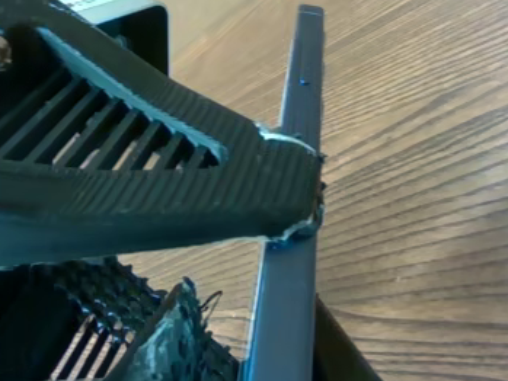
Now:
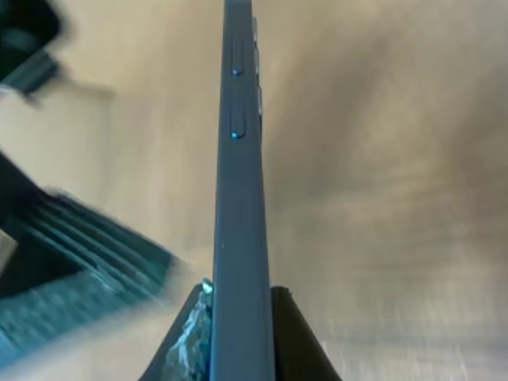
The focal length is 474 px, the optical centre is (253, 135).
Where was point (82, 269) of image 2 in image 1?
moved
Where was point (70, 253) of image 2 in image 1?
moved
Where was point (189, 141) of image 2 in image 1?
hidden
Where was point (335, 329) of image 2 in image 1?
out of view
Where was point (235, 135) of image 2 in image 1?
moved
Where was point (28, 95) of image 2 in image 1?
moved
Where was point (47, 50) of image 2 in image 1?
moved
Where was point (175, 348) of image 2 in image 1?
on the gripper
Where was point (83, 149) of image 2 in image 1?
hidden
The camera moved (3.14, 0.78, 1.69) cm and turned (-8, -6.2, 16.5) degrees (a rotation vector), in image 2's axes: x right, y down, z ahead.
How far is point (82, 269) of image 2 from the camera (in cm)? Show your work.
Match in image 1: it moved, so can't triangulate
Depth by eye ≈ 16.6 cm
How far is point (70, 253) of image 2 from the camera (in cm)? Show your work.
Match in image 1: it moved, so can't triangulate
Depth by eye ≈ 17.1 cm
